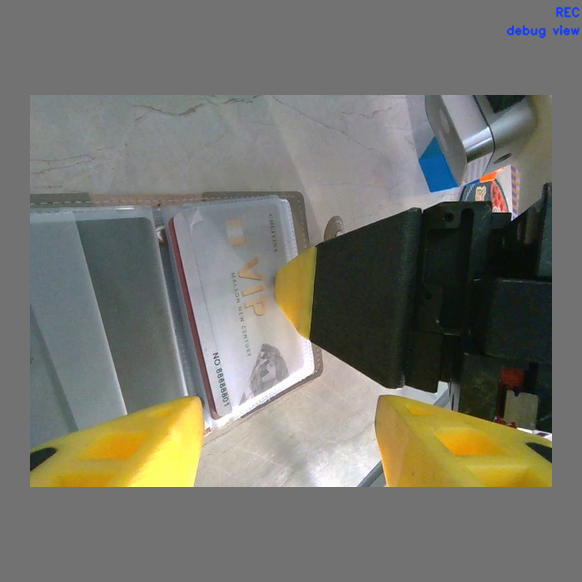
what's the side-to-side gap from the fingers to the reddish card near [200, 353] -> 3.6 centimeters to the left.
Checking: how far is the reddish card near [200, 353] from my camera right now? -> Its depth is about 12.9 centimeters.
